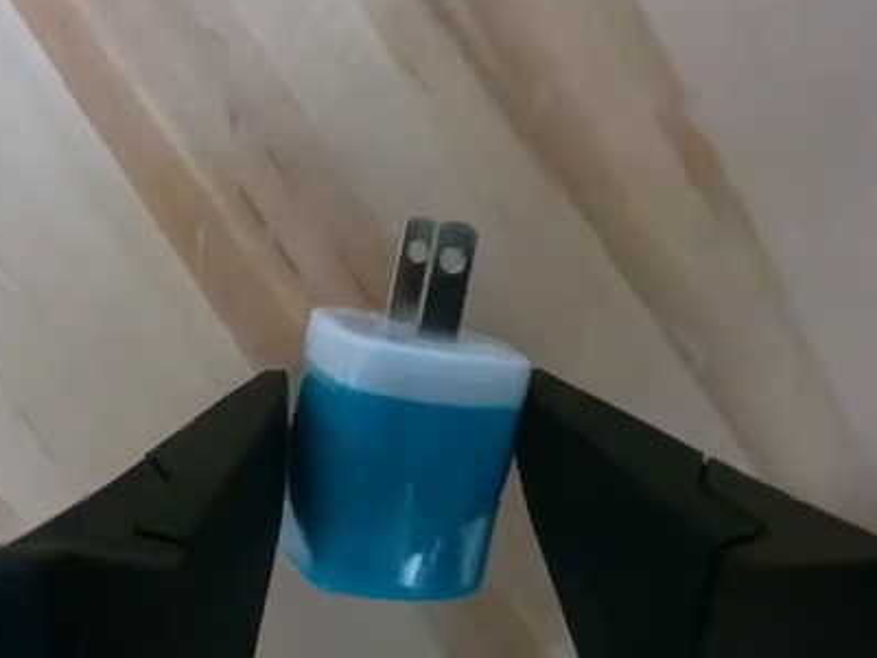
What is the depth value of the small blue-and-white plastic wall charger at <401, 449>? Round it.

The camera is 4 inches from the small blue-and-white plastic wall charger at <401, 449>.

